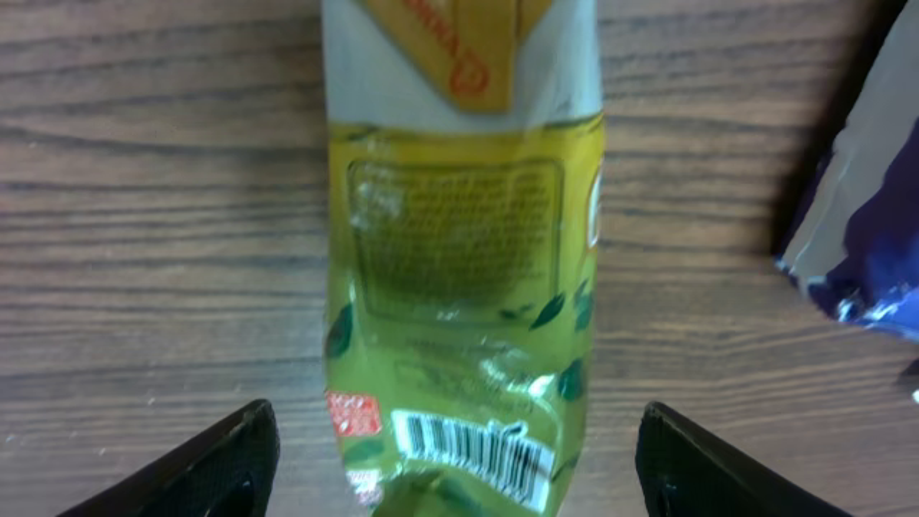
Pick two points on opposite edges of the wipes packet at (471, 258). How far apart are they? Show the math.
Physical span: about 4.7 cm
Opposite edges: (330, 258), (596, 258)
Apparent span = 596 - 330 = 266 px
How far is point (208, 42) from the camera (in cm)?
10.8
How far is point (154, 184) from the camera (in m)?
0.12
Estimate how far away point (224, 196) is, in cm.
12.2
